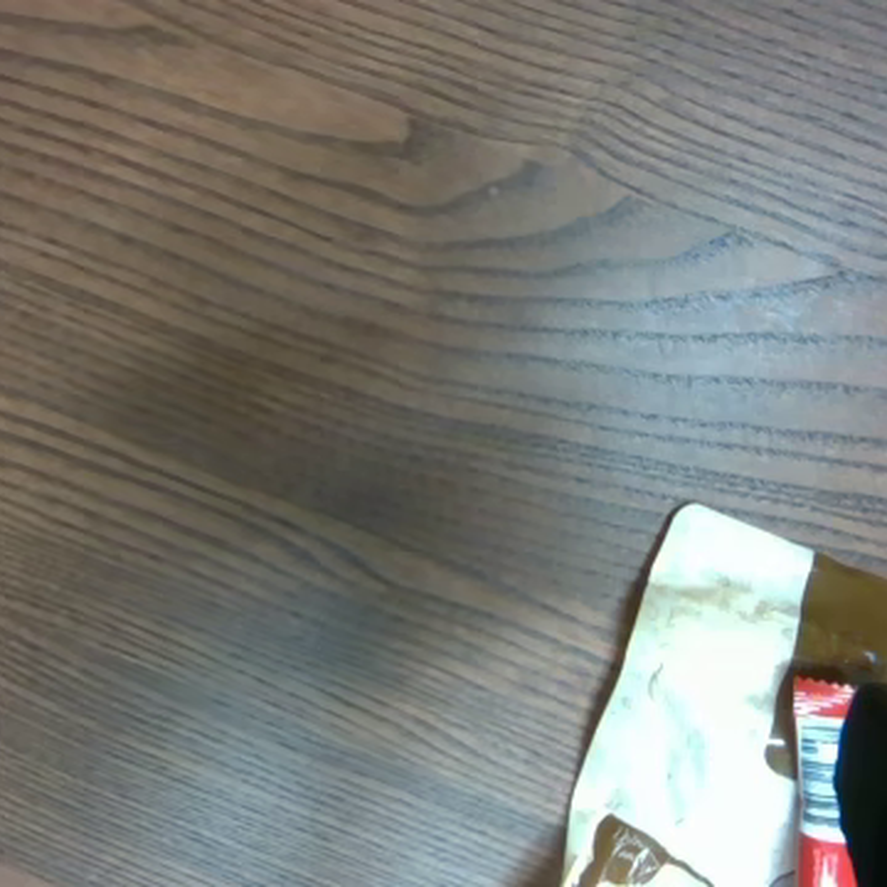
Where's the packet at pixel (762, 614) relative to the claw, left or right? Right
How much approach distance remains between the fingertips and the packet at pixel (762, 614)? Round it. 12cm
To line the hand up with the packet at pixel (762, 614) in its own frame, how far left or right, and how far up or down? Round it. Right: 11cm; down: 8cm
